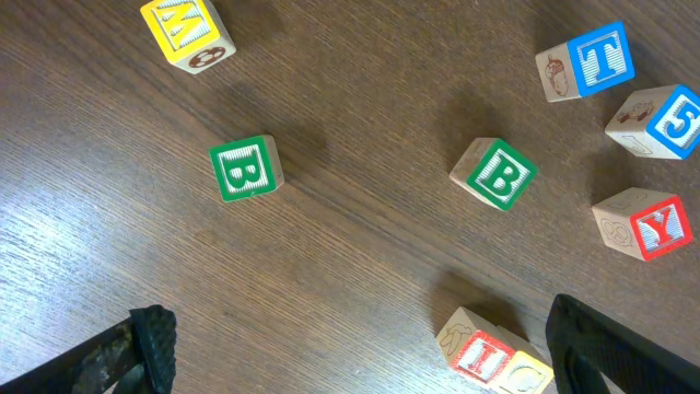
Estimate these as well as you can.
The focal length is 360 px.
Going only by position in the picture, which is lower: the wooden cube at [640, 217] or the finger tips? The finger tips
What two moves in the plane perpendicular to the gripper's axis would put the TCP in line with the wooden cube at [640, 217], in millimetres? Right by 165 mm, then down by 25 mm
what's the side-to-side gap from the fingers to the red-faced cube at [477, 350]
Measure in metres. Right by 0.076 m
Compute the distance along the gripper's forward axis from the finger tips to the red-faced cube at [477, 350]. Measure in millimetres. About 78 mm
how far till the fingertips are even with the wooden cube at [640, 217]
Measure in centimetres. About 10.4 cm
